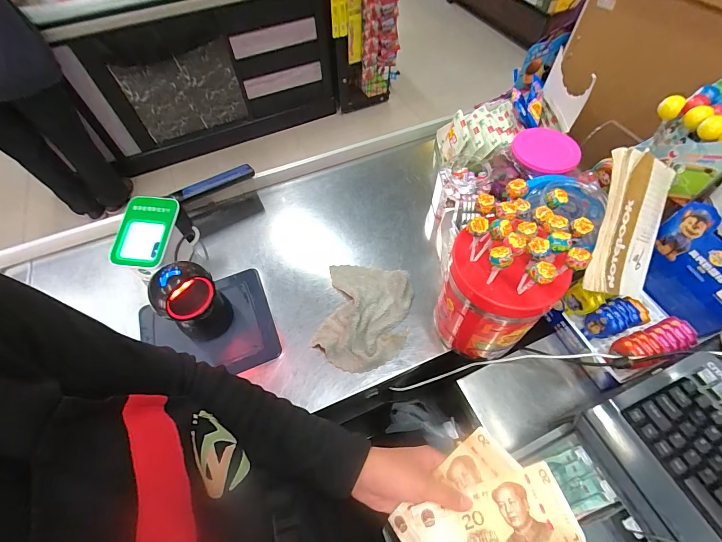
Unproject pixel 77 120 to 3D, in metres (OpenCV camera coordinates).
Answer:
(-1.269, -0.676, 1.522)

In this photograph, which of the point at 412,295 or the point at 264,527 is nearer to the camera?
the point at 264,527

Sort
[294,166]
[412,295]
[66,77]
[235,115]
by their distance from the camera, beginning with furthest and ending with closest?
[235,115]
[66,77]
[294,166]
[412,295]

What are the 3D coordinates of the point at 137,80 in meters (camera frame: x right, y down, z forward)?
(-1.156, -0.988, 1.761)

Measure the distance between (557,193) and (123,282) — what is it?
803mm

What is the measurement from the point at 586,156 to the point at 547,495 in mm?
646

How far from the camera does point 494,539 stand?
1.072ft

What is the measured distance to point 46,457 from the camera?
0.556 feet

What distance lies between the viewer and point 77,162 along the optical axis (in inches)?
62.90

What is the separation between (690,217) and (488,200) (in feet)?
1.07

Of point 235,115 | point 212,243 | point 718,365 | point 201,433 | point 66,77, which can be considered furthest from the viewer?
point 235,115

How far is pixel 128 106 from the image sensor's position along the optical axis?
5.795 feet

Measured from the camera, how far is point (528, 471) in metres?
0.34

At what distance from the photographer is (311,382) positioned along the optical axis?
0.57 metres

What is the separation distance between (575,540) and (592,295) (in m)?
0.34

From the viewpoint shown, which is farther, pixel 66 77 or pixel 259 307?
pixel 66 77

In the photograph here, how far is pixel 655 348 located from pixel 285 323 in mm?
578

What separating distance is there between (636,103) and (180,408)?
2.997 feet

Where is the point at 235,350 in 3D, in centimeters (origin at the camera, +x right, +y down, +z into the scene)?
(-22.1, 14.0, 59.8)

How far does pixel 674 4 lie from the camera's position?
22.66 inches

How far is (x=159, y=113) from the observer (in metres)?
1.87

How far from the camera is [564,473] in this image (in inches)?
17.26

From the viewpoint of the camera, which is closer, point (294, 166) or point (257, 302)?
point (257, 302)
